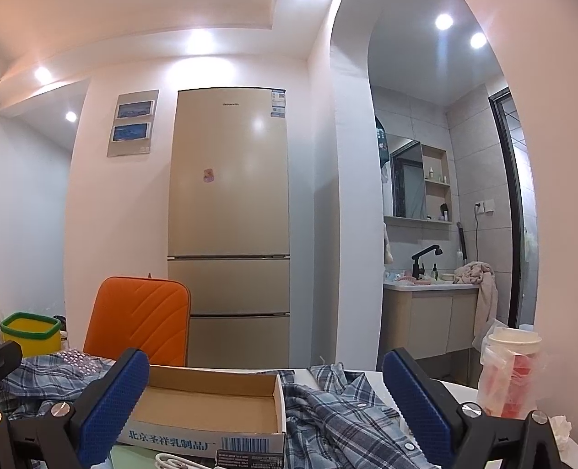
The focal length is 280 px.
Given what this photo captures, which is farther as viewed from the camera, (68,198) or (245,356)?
(68,198)

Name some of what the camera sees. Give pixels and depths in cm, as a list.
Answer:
- shirt (359, 435): 24.9 cm

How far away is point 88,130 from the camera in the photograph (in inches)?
61.42

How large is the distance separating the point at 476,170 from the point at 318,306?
1599 millimetres

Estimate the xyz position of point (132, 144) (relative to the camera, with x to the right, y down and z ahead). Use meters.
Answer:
(-1.025, -0.638, 1.611)

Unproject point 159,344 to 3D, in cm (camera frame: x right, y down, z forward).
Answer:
(-29.5, 24.7, 55.4)

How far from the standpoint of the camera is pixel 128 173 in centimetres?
159.3

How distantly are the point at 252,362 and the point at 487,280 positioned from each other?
1.480 m

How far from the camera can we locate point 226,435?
226 millimetres

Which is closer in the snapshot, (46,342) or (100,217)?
(46,342)

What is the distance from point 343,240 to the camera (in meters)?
1.334

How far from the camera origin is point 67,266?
146.4cm

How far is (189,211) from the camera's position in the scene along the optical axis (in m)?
1.147

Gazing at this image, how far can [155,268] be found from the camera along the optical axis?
5.172 feet

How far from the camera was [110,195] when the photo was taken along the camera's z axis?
1.560 m

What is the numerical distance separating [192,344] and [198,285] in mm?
261

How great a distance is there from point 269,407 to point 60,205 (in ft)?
12.262

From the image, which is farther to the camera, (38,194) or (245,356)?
(38,194)
